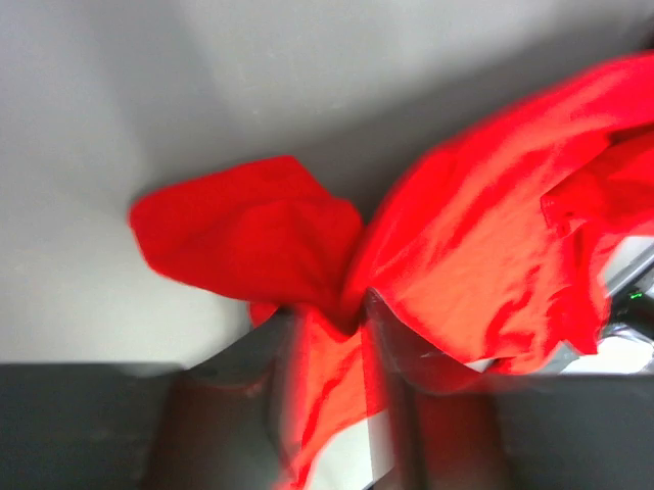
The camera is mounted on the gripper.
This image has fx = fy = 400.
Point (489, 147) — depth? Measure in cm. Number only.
21.4
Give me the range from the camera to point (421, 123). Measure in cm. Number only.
20.9
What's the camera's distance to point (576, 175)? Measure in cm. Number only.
28.5
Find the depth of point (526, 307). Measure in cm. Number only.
38.9
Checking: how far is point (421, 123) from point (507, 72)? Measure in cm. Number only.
6.5
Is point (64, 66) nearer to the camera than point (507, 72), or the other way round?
point (64, 66)
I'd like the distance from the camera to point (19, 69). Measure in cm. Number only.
11.4
